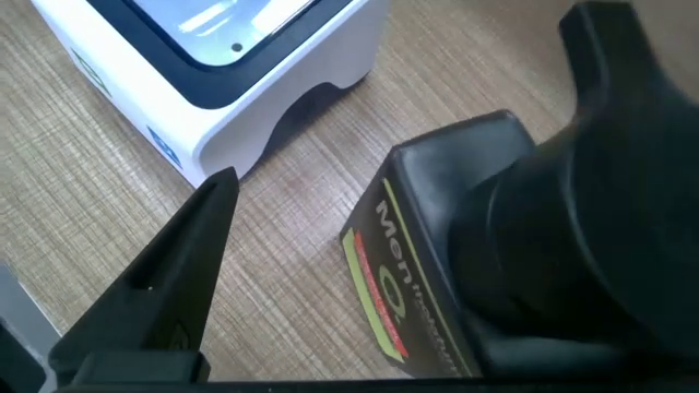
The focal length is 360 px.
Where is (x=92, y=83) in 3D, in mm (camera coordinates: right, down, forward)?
(-123, -54, 171)

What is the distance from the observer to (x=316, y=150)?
0.18m

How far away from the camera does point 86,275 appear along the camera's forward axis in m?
0.15

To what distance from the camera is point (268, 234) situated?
164 mm

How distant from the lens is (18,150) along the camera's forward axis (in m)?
0.16

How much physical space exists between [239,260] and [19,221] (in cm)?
9.4

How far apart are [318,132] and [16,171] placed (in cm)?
13.5

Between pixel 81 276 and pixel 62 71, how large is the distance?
99 millimetres

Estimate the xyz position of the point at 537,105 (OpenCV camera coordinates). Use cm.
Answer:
(11.1, -5.3, 20.9)

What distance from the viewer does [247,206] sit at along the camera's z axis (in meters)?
0.17

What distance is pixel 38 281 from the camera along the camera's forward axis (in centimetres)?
14.7

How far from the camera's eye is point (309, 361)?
0.499 ft

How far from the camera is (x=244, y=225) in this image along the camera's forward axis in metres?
0.16

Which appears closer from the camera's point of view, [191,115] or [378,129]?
[191,115]

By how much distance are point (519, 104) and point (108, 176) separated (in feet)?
0.71

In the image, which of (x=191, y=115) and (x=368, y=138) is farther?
(x=368, y=138)
